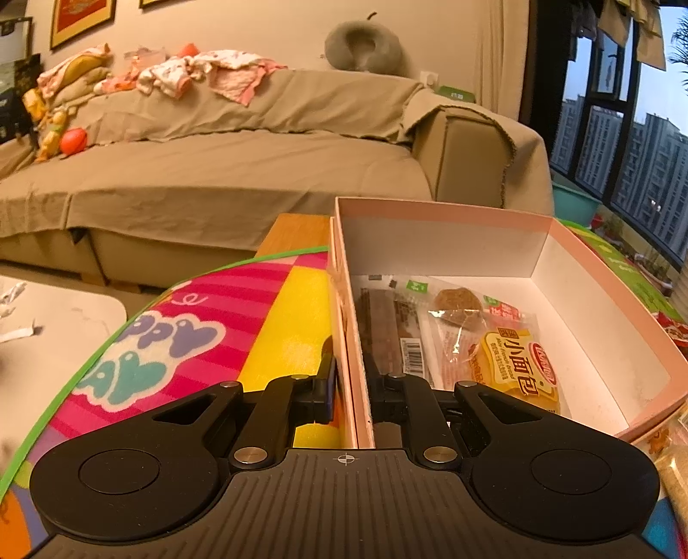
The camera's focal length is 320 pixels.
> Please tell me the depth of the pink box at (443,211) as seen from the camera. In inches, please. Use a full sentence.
From where the picture was taken, the pink box at (443,211) is about 9.0 in away.
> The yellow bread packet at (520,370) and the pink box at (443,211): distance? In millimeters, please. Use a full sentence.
The vector from the yellow bread packet at (520,370) to the pink box at (443,211) has a length of 129 mm.
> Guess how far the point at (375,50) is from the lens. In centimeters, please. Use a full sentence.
The z-distance from the camera to the point at (375,50) is 108.1 cm.
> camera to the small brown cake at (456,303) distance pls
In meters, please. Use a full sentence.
In this image, the depth of the small brown cake at (456,303) is roughly 0.218 m.
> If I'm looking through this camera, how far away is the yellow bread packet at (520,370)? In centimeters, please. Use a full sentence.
The yellow bread packet at (520,370) has a depth from the camera of 15.8 cm.
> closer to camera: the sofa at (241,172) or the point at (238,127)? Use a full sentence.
Of the sofa at (241,172) and the point at (238,127), the shallower in depth is the sofa at (241,172).
